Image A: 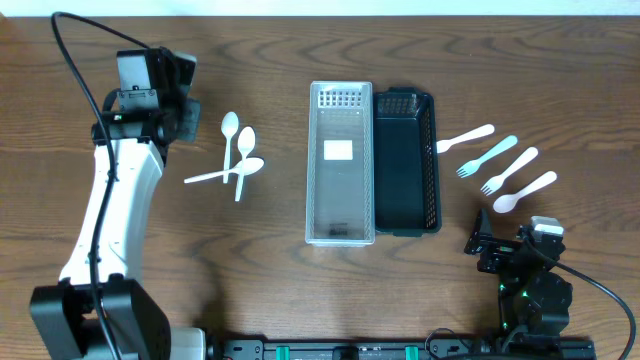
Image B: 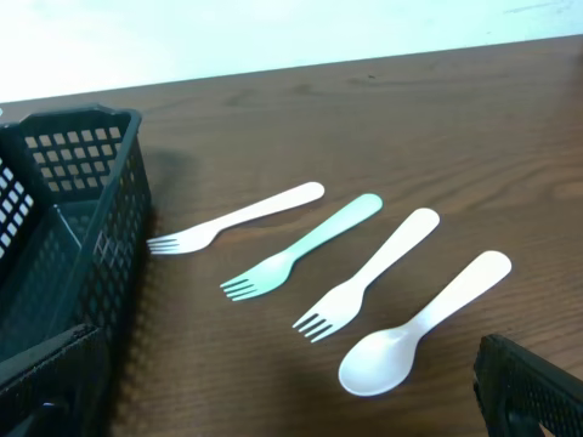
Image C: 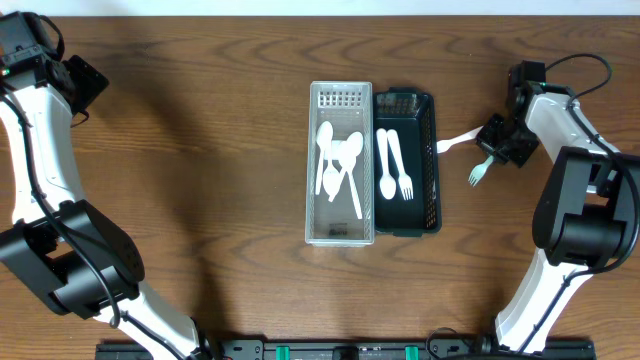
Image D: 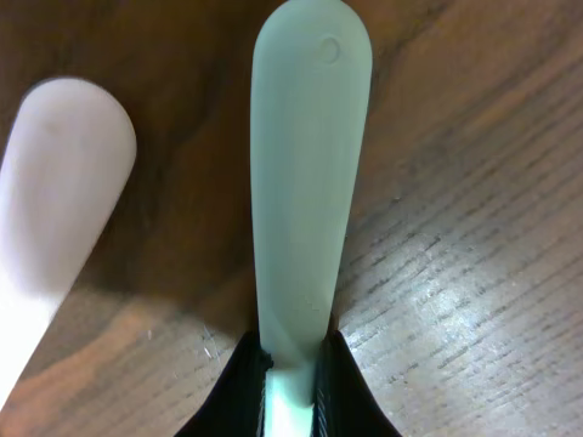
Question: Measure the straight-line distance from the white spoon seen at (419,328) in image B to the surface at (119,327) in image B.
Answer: 0.196 m

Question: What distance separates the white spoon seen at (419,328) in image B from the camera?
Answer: 0.254 m

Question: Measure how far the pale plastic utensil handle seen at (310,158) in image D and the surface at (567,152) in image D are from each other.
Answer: 0.053 m

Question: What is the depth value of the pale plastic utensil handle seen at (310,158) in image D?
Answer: 0.076 m

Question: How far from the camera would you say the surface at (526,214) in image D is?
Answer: 0.085 m

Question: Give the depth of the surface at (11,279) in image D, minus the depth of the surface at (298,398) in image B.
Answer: -0.142 m

